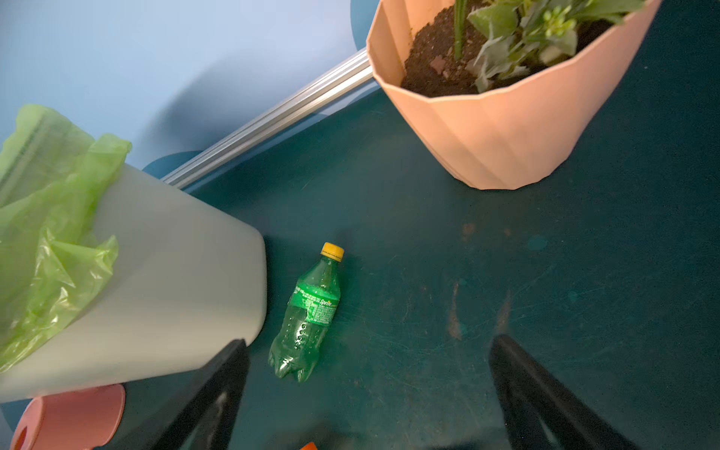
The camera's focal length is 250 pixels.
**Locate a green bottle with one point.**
(308,315)

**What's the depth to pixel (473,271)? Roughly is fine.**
285 mm.

